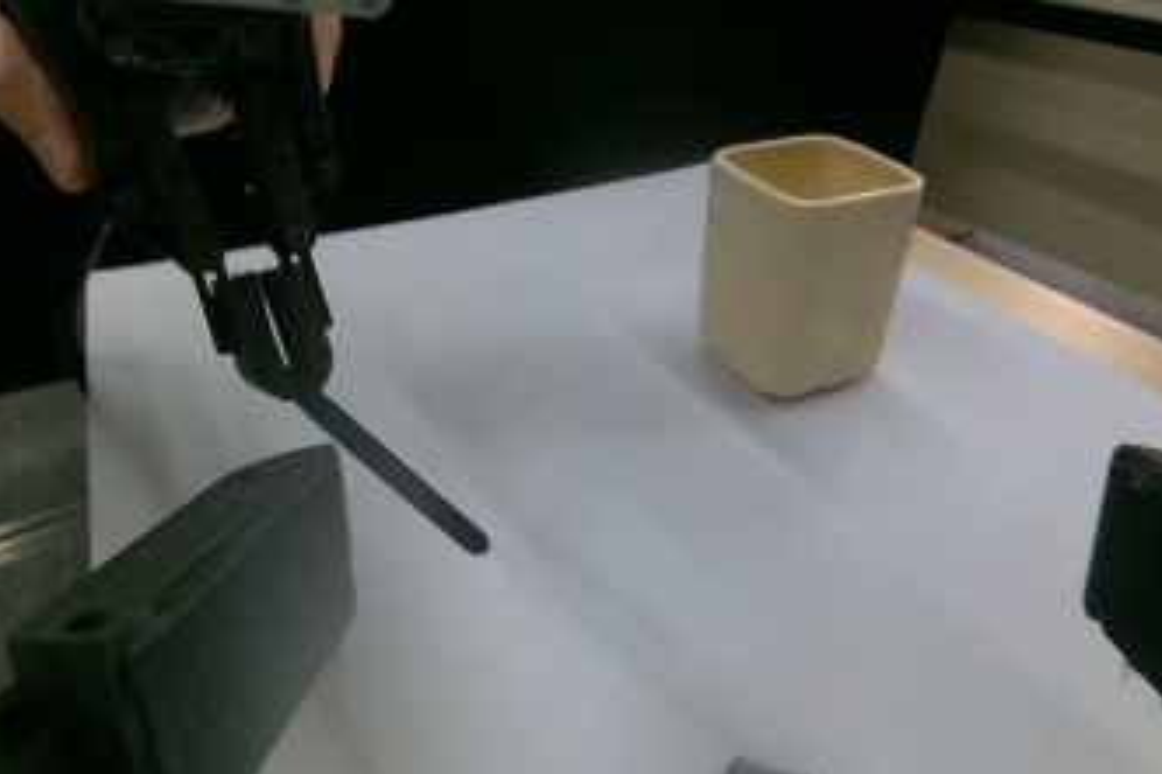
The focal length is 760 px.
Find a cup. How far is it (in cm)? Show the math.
Location: (761, 306)
Edge pixels: (772, 395), (824, 134)
Apparent span = √((824 − 772)² + (395 − 134)²) = 266 px
Real span ≈ 14.0 cm
Distance from the camera = focal length × real span ÷ apparent span = 760 × 14.0 ÷ 266 = 40.0 cm
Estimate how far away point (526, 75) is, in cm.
84.1
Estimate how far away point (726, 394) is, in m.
0.402
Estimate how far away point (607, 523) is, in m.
0.323
